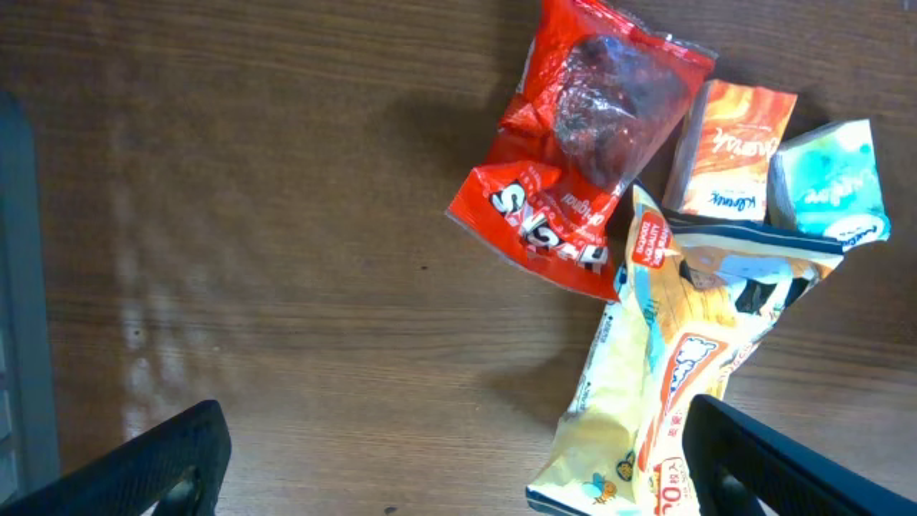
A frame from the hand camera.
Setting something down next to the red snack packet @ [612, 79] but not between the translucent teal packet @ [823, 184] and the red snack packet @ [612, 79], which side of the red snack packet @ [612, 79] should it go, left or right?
left
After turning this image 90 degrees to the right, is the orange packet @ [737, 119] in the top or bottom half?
bottom
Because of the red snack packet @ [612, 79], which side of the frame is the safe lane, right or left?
left
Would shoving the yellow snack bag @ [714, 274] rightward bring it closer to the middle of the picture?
no
